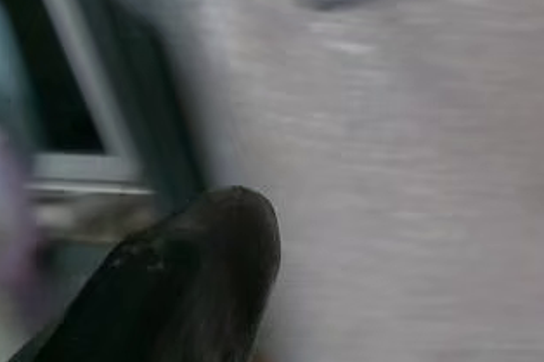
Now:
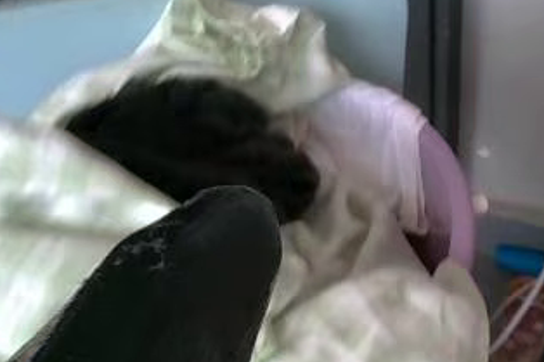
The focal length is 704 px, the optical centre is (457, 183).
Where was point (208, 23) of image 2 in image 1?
out of view
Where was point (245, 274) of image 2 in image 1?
on the gripper
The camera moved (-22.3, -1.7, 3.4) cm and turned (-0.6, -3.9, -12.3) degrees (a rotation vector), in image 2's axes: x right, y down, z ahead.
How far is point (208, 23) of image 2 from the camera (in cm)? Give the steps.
In image 1: out of view, so can't triangulate
Depth ~ 49.1 cm
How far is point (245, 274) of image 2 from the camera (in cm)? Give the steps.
In image 1: it moves with the camera, so can't triangulate
Depth ~ 9.2 cm
